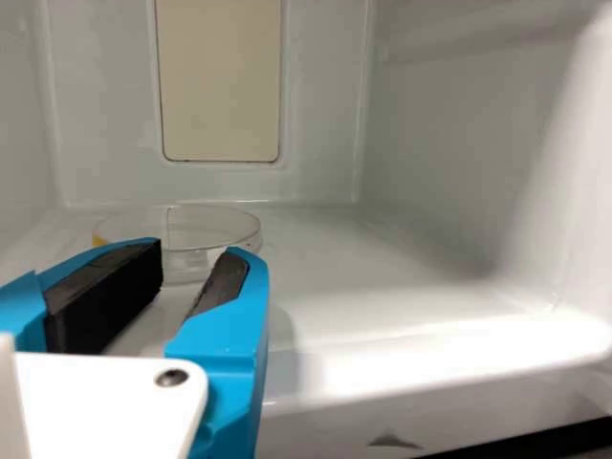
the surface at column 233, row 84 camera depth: 332 mm
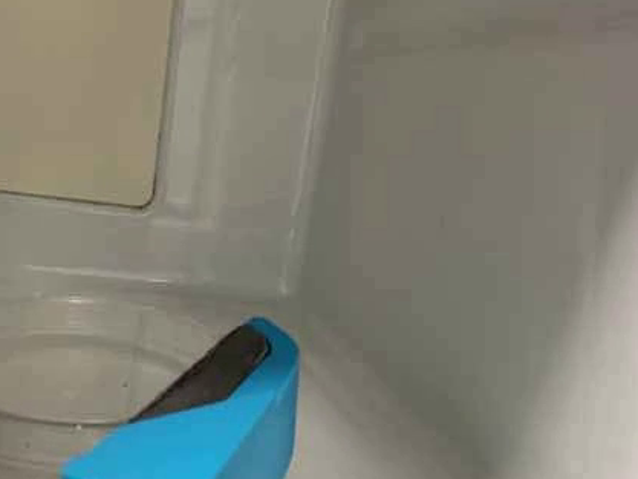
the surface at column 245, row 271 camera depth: 311 mm
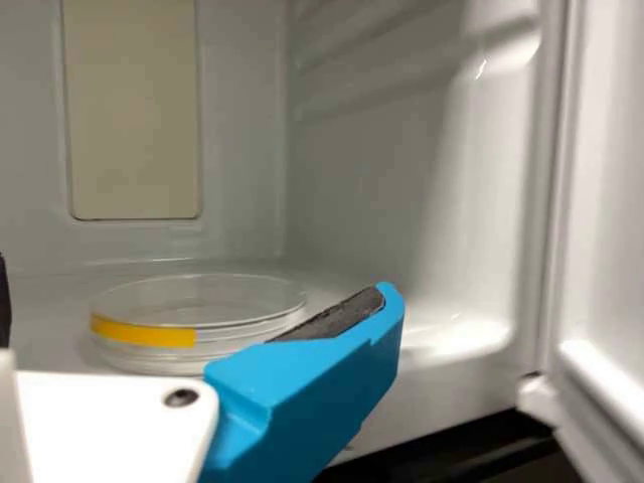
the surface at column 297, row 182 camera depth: 391 mm
